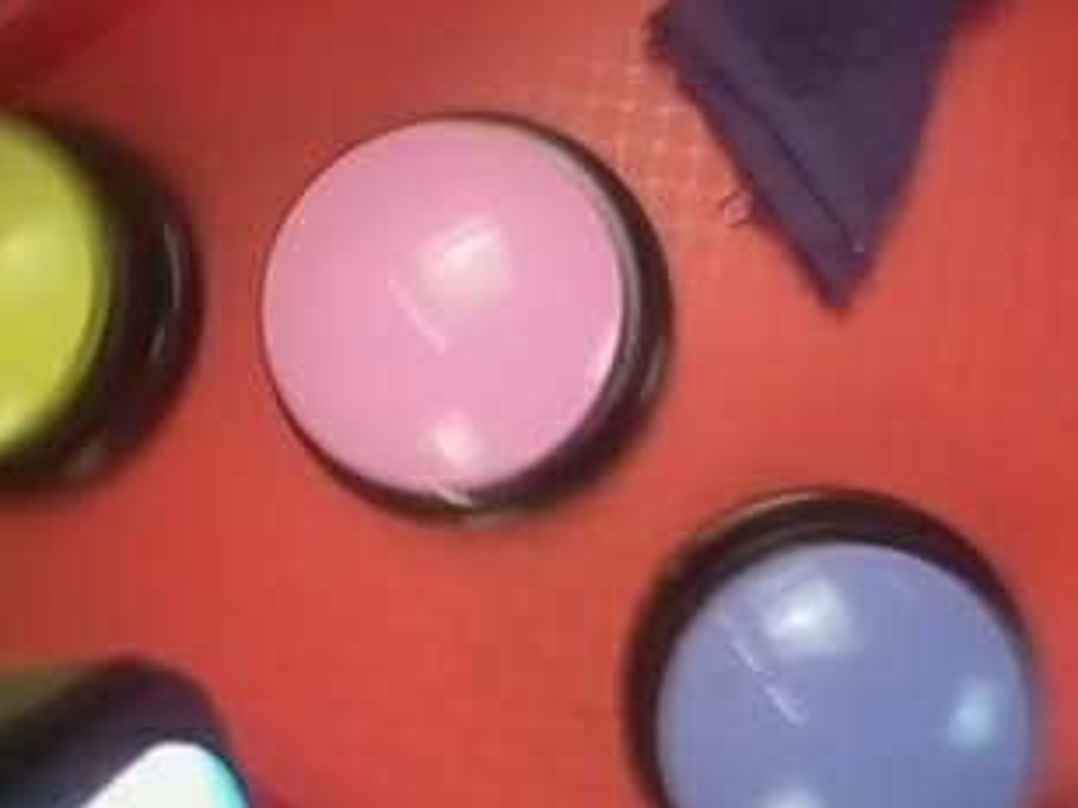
Spin the picture half a turn in its own plane. Which side of the pink button located at (467, 288) is the purple button located at (841, 701) on then, right or left?
left
If this photo were rotated a quarter turn counterclockwise, would the pink button located at (467, 288) end up above or below the purple button located at (841, 701)?
below
Which of the pink button located at (467, 288) or the purple button located at (841, 701) would a wiper moving downward from the image's top border reach sooner?
the pink button
